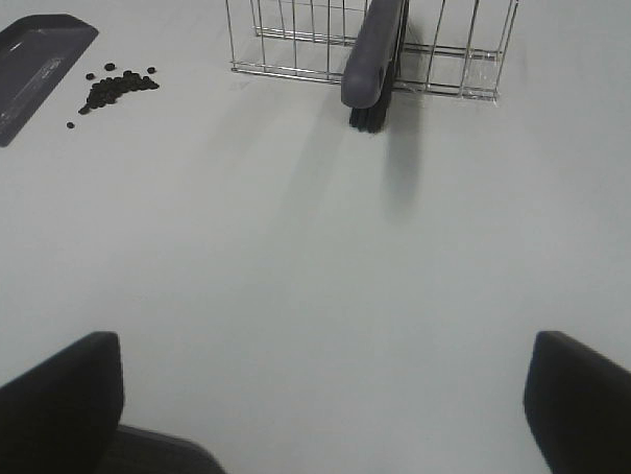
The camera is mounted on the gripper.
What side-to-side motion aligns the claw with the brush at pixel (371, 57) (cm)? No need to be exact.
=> Right: 4 cm.
